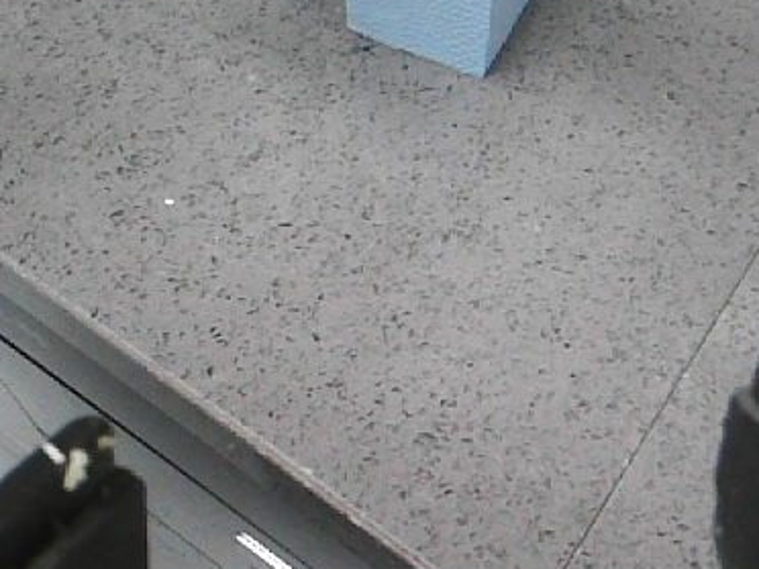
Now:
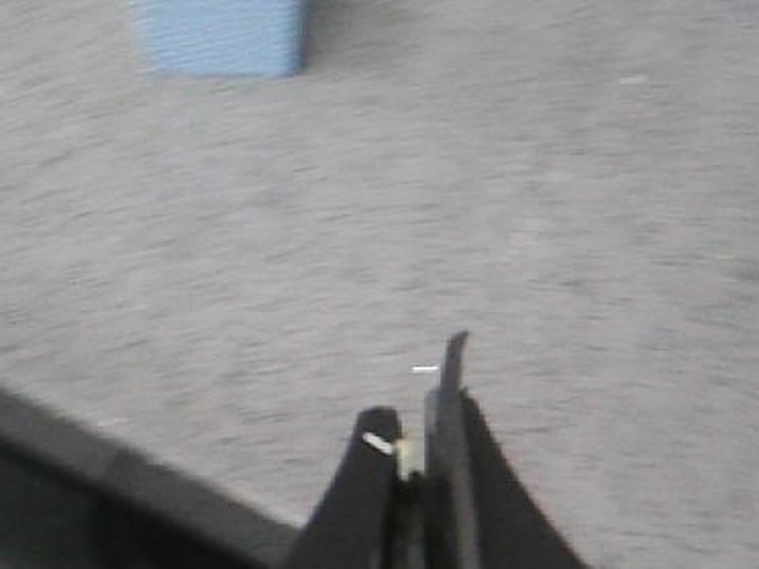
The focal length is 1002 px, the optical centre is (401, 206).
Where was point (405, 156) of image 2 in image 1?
[616, 193]
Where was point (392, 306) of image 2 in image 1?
[593, 378]
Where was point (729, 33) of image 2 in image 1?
out of view
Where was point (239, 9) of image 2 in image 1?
[456, 12]
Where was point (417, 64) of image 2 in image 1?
[635, 77]
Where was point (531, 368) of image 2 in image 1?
hidden
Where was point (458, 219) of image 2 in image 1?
[669, 279]
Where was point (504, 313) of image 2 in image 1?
[713, 401]
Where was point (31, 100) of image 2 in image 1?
[231, 84]
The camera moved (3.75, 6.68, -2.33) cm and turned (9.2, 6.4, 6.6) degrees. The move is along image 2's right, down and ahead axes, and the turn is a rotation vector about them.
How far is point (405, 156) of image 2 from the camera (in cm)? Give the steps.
Match in image 1: (616, 193)
Lens distortion: small
With the camera's turn undone = (616, 193) rotated by (-9.2, -6.4, -6.6) degrees = (509, 335)
Parallax in y = 335 − 156 = 179 px
Pixels from centre = 335 − 206 = 129 px
Depth = (focal length × move down − pixels from centre × move ahead) ÷ parallax = (1002 × 6.68 − 129 × (-2.33)) ÷ 179 = (6693.36 − (-300.57)) ÷ 179 = 6993.93 ÷ 179 = 39.1 cm
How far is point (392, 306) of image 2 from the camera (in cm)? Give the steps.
Match in image 1: (593, 378)
Lens distortion: small
With the camera's turn undone = (593, 378) rotated by (-9.2, -6.4, -6.6) degrees = (512, 528)
Parallax in y = 528 − 306 = 222 px
Pixels from centre = 528 − 206 = 322 px
Depth = (focal length × move down − pixels from centre × move ahead) ÷ parallax = (1002 × 6.68 − 322 × (-2.33)) ÷ 222 = (6693.36 − (-750.26)) ÷ 222 = 7443.62 ÷ 222 = 33.5 cm
